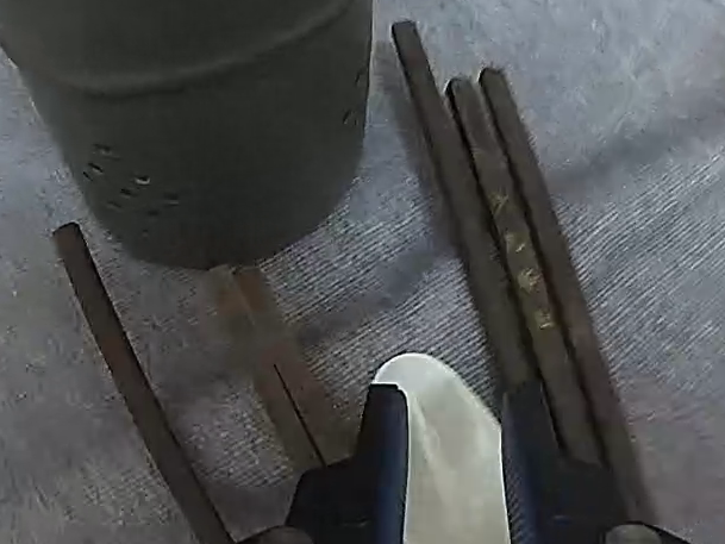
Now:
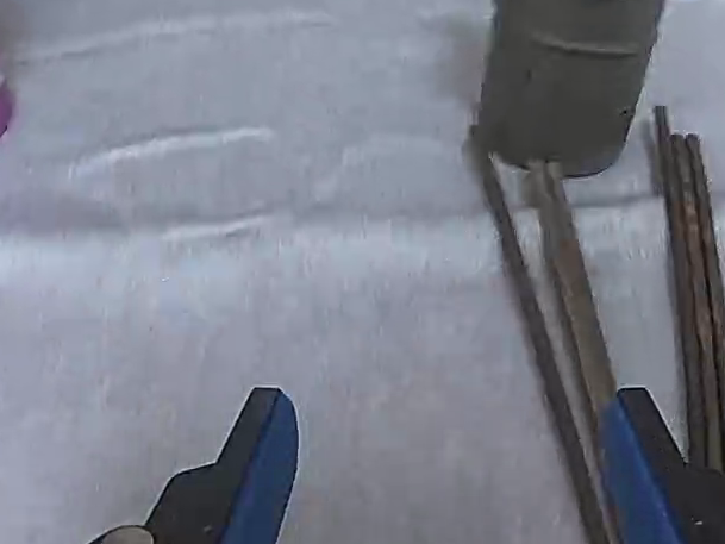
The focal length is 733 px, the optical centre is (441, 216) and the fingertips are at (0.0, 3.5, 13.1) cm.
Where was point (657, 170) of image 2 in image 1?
[430, 159]
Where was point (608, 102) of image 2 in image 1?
[305, 129]
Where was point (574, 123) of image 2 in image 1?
[248, 184]
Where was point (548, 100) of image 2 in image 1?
[172, 171]
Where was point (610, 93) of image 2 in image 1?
[300, 111]
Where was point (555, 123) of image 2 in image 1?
[205, 201]
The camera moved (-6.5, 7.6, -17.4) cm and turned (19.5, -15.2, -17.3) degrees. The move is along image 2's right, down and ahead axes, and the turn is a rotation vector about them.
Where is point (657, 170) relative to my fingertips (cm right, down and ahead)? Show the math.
Match in image 1: (430, 159)
Lens distortion: small
Corrected for the turn = (430, 159) rotated by (-19.5, 15.2, 17.3) degrees = (609, 443)
Shift in y = 443 - 170 = 273 px
Pixels from centre = 443 - 216 = 227 px
Depth = (focal length * move down - pixels from centre * move ahead) / shift = (733 * 7.6 - 227 * (-17.4)) / 273 = (5570.8 - (-3949.8)) / 273 = 9520.6 / 273 = 34.9 cm
Right of the camera ~ 10.7 cm
Down from the camera ~ -2.3 cm
Offset = (right, down, depth) - fingertips = (10.7, -2.3, 34.9) - (0.0, 3.5, 13.1) = (10.7, -5.8, 21.8) cm
If I closed now, would that point be between the fingertips? no
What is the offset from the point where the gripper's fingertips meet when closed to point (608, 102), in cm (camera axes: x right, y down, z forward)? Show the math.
Match in image 1: (305, 129)
Lens distortion: small
Corrected for the turn = (305, 129) rotated by (-19.5, 15.2, 17.3) degrees = (493, 372)
Shift in y = 372 - 102 = 270 px
Pixels from centre = 372 - 216 = 156 px
Depth = (focal length * move down - pixels from centre * move ahead) / shift = (733 * 7.6 - 156 * (-17.4)) / 270 = (5570.8 - (-2714.4)) / 270 = 8285.2 / 270 = 30.7 cm
Right of the camera ~ 7.2 cm
Down from the camera ~ -4.9 cm
Offset = (right, down, depth) - fingertips = (7.2, -4.9, 30.7) - (0.0, 3.5, 13.1) = (7.2, -8.4, 17.6) cm
If I closed now, would that point be between the fingertips? no
